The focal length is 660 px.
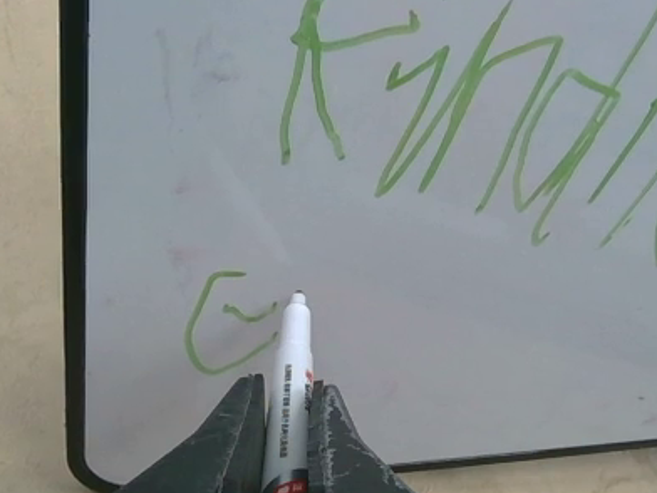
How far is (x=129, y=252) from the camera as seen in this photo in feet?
0.549

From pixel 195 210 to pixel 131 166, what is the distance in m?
0.020

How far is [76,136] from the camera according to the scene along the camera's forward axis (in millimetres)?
145

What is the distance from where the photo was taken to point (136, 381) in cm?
19.7

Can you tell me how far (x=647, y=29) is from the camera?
0.567 feet

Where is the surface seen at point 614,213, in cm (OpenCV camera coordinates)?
(9.2, -1.0, 21.1)

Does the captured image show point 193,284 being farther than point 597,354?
No

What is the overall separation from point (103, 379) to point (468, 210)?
0.119m

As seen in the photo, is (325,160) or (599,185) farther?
(599,185)

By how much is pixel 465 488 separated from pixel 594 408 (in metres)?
0.069

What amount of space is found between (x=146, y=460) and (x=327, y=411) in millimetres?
133

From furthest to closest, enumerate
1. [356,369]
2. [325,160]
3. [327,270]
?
[356,369], [327,270], [325,160]

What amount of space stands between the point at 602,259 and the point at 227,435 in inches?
6.54

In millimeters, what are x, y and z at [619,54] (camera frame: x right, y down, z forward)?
(76, -50, 175)

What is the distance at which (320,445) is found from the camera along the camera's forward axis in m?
0.100

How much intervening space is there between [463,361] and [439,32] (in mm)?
125

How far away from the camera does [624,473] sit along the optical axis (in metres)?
0.349

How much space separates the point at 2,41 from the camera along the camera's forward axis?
1.199ft

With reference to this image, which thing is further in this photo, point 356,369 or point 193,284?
point 356,369

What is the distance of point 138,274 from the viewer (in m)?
0.172

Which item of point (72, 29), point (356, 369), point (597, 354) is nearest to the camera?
point (72, 29)

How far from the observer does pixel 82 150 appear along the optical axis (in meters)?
0.147

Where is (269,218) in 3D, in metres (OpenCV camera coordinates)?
(-0.016, -0.007, 0.174)
